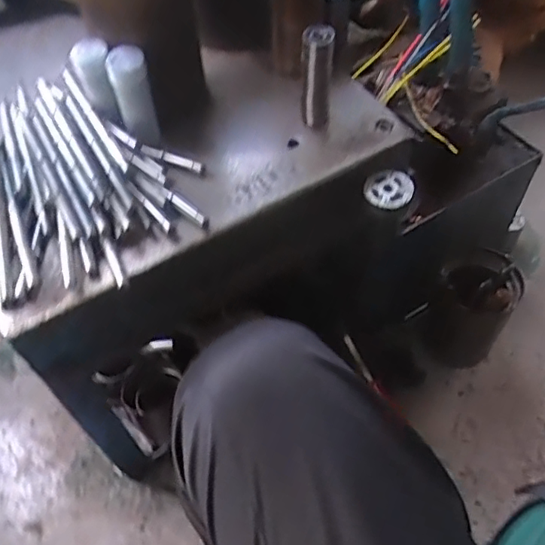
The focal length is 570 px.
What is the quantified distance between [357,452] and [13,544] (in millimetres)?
667

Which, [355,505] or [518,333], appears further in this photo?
[518,333]

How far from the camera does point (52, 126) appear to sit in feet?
1.88

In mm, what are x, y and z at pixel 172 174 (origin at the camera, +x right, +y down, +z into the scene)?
(-104, -103, 597)

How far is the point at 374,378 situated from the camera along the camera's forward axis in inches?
35.63

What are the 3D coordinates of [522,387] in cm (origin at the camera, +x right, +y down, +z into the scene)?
(40.1, 18.5, 91.9)

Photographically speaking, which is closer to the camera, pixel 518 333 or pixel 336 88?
pixel 336 88

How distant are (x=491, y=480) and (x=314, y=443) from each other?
0.57m

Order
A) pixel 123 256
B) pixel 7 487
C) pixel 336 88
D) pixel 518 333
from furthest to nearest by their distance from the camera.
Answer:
pixel 518 333 → pixel 7 487 → pixel 336 88 → pixel 123 256

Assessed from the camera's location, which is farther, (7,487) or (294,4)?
(7,487)

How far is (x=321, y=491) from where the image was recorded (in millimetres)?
369

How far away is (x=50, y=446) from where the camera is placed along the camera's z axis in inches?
35.15

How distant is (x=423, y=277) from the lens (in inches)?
34.86

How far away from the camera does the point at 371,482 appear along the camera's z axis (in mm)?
367

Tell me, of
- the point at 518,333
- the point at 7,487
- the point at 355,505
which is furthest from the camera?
the point at 518,333

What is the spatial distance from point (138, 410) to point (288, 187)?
0.41 metres

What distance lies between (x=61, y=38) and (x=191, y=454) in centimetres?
56.0

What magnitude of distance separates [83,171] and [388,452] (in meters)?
0.38

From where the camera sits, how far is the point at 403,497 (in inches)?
15.06

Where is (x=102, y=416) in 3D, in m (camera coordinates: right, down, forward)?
(-0.204, 0.173, 0.687)

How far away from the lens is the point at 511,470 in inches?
33.01

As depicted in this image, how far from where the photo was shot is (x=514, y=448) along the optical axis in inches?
33.90

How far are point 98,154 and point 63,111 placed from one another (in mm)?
73
